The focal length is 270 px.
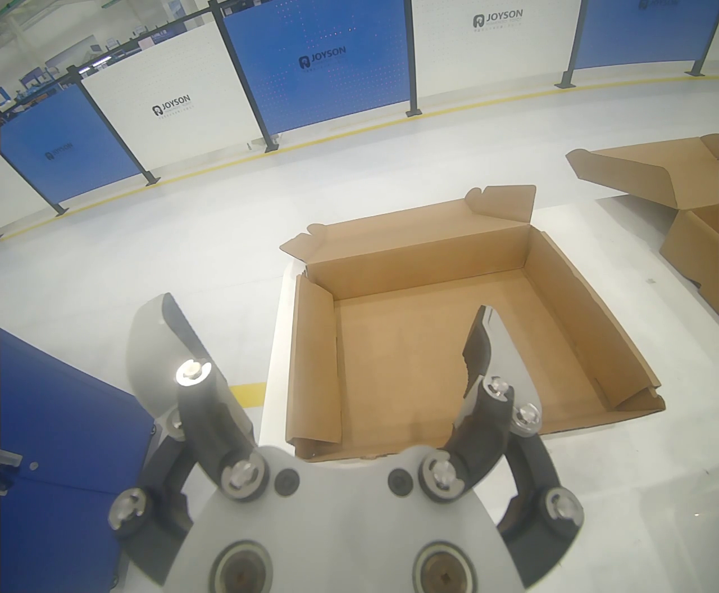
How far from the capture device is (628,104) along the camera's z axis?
6.301ft

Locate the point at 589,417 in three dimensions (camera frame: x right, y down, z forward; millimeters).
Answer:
(236, 118, 248)

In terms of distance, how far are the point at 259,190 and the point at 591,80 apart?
10.496 ft

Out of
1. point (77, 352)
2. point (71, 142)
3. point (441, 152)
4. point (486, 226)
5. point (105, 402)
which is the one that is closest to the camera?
point (486, 226)

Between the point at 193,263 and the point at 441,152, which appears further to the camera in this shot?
the point at 441,152

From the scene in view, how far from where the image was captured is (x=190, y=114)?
237.5cm

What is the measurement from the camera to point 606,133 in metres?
1.728

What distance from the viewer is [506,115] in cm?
214.6

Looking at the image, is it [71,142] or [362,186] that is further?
[71,142]

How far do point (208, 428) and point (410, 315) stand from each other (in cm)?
32.7

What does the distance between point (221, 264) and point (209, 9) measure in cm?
193.1

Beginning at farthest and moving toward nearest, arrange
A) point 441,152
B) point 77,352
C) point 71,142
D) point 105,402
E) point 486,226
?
point 71,142, point 441,152, point 77,352, point 105,402, point 486,226

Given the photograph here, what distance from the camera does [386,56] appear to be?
6.990 feet

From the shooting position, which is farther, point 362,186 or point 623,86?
point 623,86

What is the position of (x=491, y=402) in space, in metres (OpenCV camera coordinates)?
(0.042, 0.031, 0.077)

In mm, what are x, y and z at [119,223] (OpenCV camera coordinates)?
(-2166, -695, 2453)

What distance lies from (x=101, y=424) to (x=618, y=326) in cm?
135.3

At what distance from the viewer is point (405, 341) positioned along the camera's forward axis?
347 millimetres

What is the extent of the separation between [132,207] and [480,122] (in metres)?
3.361

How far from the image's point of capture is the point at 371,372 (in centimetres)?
32.9

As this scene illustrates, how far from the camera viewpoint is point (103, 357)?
4.756 feet

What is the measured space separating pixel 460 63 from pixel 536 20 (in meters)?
0.645

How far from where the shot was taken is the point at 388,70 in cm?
221.5
